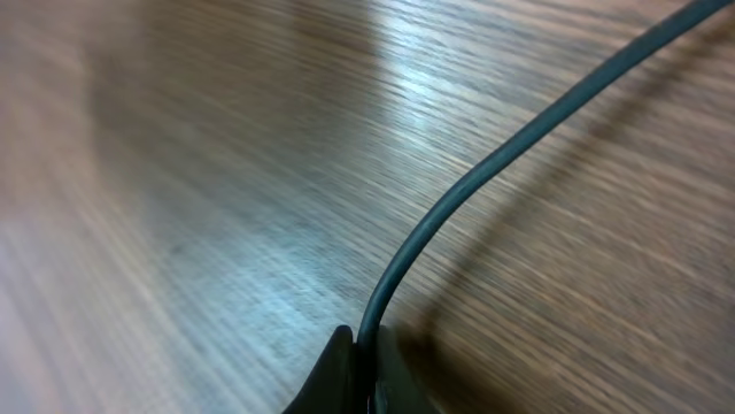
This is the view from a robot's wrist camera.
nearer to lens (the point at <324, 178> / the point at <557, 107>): The point at <557, 107>
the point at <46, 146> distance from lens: 20.2 centimetres
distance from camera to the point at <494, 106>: 8.8 centimetres
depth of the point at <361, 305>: 10.6 centimetres
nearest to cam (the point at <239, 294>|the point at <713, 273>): The point at <713, 273>
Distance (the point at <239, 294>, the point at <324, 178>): 5.3 centimetres
